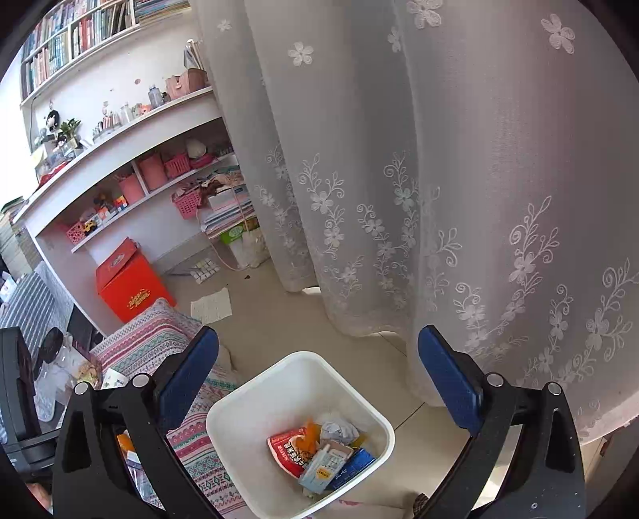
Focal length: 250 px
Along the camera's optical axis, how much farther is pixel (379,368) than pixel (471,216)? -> around 0.395 metres
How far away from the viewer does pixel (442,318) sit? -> around 0.275 metres
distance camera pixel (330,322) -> around 0.732 metres
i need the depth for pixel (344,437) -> around 0.407 metres
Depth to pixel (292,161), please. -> around 0.388 metres
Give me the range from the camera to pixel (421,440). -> around 0.410 metres
